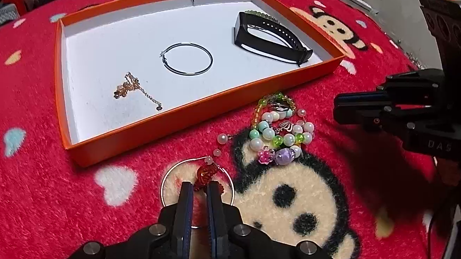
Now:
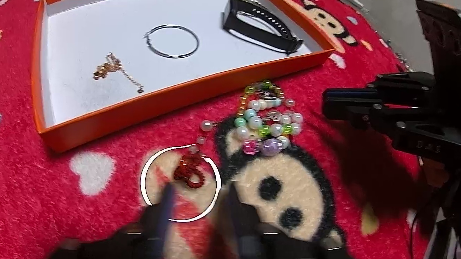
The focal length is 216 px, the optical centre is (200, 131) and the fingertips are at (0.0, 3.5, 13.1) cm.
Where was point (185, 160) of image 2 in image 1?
[202, 172]
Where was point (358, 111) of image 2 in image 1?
[368, 114]
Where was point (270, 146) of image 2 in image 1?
[283, 155]
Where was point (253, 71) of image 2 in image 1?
[265, 84]
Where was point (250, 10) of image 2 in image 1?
[260, 23]
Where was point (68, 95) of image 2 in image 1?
[90, 113]
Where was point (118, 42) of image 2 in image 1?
[135, 61]
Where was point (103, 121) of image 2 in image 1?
[125, 138]
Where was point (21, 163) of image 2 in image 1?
[47, 177]
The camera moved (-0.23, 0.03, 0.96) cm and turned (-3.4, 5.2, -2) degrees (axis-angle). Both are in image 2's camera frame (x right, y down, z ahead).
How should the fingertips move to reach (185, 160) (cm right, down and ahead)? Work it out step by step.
Match in image 1: (202, 172)
Lens distortion: small
Corrected for the turn = (202, 172) rotated by (3.4, -5.2, 2) degrees = (181, 159)
Disparity in x = 181 − 185 = -4 px, too small to triangulate
Depth by eye ≈ 13.4 cm
Right of the camera = (x − centre x) × depth ÷ focal length = (185 − 200) × 13.4 ÷ 216 = -0.9 cm
Down from the camera = (y − centre y) × depth ÷ focal length = (160 − 131) × 13.4 ÷ 216 = 1.8 cm
Offset = (right, down, depth) − fingertips = (-0.9, 1.8, 13.4) − (0.0, 3.5, 13.1) = (-0.9, -1.7, 0.3) cm
Would closing now pinch that exact spot? maybe
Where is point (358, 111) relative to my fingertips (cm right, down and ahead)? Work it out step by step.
Match in image 1: (368, 114)
Lens distortion: too large to triangulate
Depth by eye ≈ 13.4 cm
Right of the camera ≈ 12.2 cm
Down from the camera ≈ -1.6 cm
Offset = (right, down, depth) − fingertips = (12.2, -1.6, 13.4) − (0.0, 3.5, 13.1) = (12.2, -5.1, 0.3) cm
Would closing now pinch that exact spot? no
